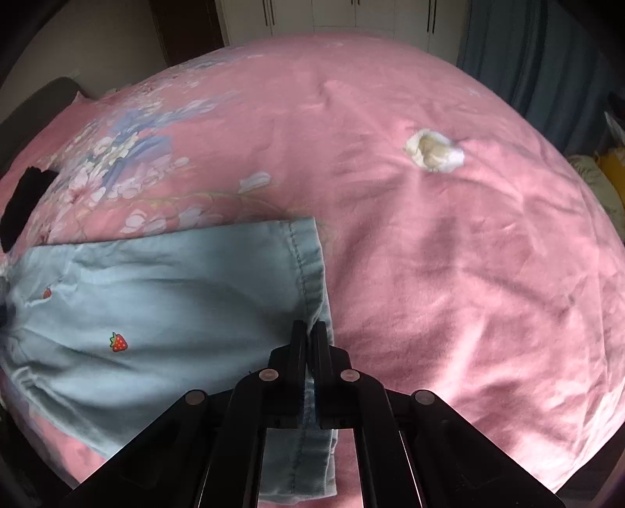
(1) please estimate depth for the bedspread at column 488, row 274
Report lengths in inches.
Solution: Maybe 5.6 in.
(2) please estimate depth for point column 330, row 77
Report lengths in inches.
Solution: Maybe 13.3 in.
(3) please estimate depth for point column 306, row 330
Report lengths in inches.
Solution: Maybe 4.6 in.
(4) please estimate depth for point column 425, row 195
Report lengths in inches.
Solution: Maybe 7.3 in.
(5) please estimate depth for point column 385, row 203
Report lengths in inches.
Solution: Maybe 7.3 in.
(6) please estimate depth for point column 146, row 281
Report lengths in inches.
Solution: Maybe 6.3 in.
